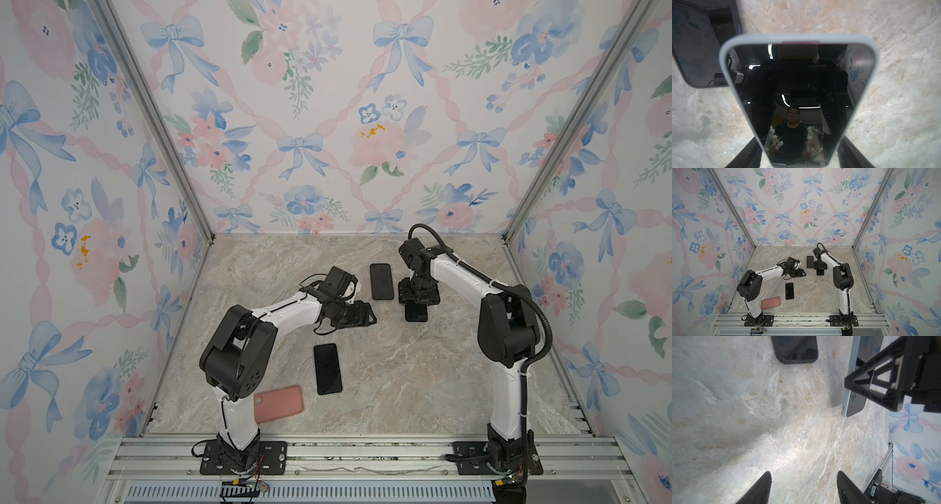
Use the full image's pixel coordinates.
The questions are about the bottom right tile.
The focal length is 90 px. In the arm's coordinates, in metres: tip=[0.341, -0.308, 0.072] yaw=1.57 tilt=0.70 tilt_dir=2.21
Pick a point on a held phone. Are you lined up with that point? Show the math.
Held phone: pixel (855, 402)
Spot straight below the gripper: (780, 455)
Offset right in the image ≈ 0.131 m
Offset up in the image ≈ 0.079 m
Image right, in the arm's axes = (cos(yaw), sin(yaw)) = (cos(1.57), sin(1.57)) = (0.001, 1.000)
Image up, in the arm's axes = (-sin(yaw), cos(yaw)) = (-1.000, 0.001)
Move = offset right × image right + offset up × image up = 0.131 × (0.001, 1.000) + 0.079 × (-1.000, 0.001) = (-0.079, 0.131) m
Target = tip + move = (0.341, -0.308) + (-0.079, 0.131) = (0.262, -0.177) m
Distance to move = √((-0.079)² + 0.131²) = 0.153 m
Lined up (within 0.02 m)? 0.153 ≥ 0.02, so no
